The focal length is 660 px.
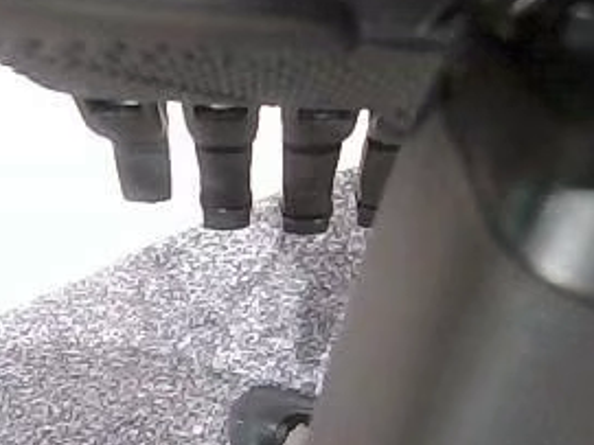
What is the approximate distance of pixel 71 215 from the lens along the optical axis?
49.3 cm

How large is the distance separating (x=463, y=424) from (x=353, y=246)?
404 millimetres

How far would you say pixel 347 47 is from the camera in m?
0.081

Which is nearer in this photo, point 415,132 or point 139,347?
point 415,132

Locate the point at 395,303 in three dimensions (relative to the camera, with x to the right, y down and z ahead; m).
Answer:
(0.014, 0.012, 0.096)

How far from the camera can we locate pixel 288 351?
18.93 inches

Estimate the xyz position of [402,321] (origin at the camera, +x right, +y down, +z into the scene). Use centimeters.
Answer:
(1.5, 1.4, 9.6)

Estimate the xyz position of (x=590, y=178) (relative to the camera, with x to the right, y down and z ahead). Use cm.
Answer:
(3.4, -0.5, 8.2)

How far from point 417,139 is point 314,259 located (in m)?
0.402

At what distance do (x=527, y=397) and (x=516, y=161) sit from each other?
0.031m

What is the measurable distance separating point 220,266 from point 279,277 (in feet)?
0.146

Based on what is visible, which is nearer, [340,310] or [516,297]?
[516,297]

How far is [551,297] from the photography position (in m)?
0.083

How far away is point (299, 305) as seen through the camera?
0.485 m

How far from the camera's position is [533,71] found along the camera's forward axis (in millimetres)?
85

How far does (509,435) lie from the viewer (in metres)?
0.090

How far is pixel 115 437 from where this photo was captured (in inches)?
18.54

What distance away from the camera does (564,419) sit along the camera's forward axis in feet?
0.288

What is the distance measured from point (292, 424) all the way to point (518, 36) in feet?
1.283

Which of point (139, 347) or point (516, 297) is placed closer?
point (516, 297)

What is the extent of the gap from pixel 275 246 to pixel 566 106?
1.347ft
